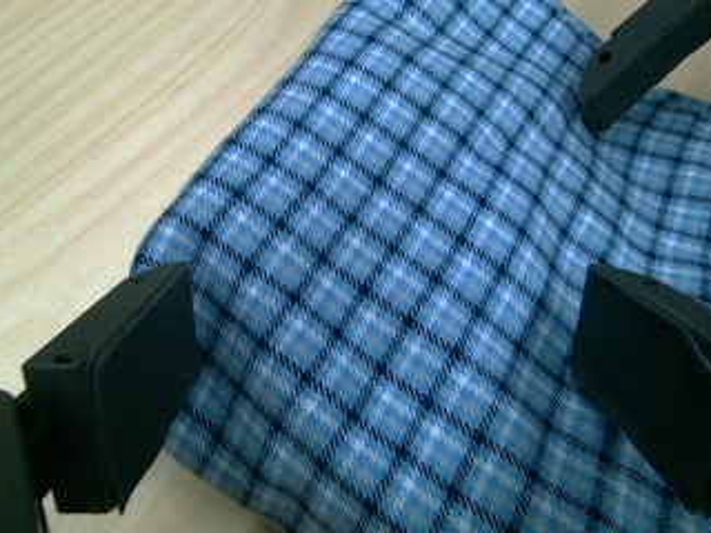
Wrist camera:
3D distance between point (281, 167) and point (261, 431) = 5.4 cm
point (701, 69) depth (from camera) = 18.8 cm
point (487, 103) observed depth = 11.9 cm
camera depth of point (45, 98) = 14.8 cm
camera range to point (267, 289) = 9.1 cm
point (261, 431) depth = 9.1 cm
